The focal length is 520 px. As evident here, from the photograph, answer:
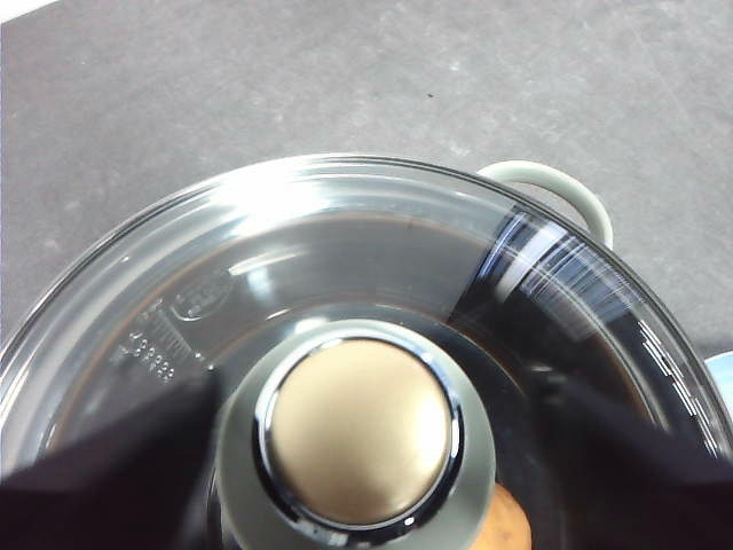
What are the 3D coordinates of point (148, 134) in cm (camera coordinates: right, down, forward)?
(-17.0, -10.6, 39.1)

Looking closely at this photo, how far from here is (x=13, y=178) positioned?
0.370 meters

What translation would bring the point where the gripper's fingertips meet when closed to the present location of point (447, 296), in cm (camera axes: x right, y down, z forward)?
(3.1, -1.8, 9.4)

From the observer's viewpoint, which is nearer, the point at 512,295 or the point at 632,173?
the point at 512,295

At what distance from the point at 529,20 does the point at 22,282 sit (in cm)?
45.4

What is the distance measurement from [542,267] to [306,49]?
322mm

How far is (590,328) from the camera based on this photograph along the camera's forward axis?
0.662 ft

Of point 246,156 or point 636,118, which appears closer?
point 246,156

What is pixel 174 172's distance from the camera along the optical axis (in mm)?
377

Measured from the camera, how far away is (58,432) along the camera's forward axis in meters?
0.170

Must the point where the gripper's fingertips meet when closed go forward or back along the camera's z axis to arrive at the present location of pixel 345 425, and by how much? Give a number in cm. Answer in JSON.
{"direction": "back", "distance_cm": 1.9}

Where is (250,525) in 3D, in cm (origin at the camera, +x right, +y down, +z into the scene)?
(-2.8, 5.5, 11.6)

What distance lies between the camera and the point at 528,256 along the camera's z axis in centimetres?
21.2

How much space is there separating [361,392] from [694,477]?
0.064 m

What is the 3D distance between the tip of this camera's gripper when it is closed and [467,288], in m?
0.101

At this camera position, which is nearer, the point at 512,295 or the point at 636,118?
the point at 512,295

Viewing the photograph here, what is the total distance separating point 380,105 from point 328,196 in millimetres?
224

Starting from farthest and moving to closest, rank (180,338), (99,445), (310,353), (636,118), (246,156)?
(636,118)
(246,156)
(180,338)
(310,353)
(99,445)

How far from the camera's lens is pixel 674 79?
44.1 centimetres

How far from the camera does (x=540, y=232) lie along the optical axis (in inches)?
8.30

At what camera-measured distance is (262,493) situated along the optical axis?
11.4 cm

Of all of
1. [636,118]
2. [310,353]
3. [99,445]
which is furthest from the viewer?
[636,118]

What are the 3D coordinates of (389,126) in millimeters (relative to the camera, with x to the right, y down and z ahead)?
(11, -116, 405)

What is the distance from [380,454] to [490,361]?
0.423ft

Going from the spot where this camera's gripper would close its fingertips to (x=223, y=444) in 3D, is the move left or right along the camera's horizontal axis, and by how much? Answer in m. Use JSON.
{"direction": "left", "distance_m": 0.035}

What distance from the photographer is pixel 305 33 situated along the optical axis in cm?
44.9

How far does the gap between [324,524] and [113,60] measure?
0.440 meters
